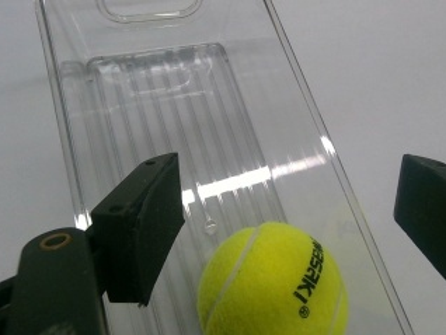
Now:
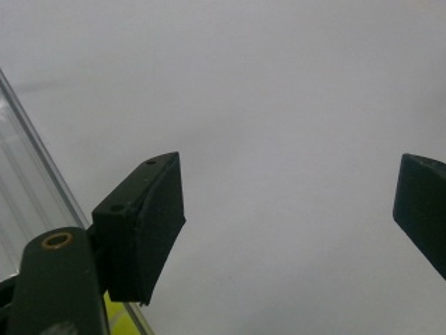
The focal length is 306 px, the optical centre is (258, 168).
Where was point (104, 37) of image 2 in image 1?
[298, 17]
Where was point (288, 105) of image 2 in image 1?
out of view
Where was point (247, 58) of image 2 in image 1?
[418, 60]
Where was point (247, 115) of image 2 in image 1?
[413, 115]
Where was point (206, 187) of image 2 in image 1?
[370, 173]
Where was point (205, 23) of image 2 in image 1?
[384, 19]
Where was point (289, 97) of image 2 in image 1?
out of view
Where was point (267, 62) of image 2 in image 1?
[436, 68]
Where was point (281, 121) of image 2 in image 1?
[443, 128]
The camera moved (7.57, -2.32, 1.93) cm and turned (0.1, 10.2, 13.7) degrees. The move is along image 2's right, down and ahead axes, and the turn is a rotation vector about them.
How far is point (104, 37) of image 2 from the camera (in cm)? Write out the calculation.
Match in image 1: (298, 17)
Lens distortion: small
Corrected for the turn = (298, 17) rotated by (-0.1, -10.2, -13.7) degrees = (207, 19)
Parallax in x = 207 − 104 = 103 px
Pixels from centre = 207 − 258 = -51 px
Depth = (focal length × move right − pixels from centre × move ahead) ÷ parallax = (306 × 7.57 − (-51) × 1.93) ÷ 103 = (2316.42 − (-98.43)) ÷ 103 = 2414.85 ÷ 103 = 23.4 cm
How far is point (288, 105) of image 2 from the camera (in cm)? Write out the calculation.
Match in image 1: out of view, so can't triangulate
Estimated depth ≈ 26.1 cm
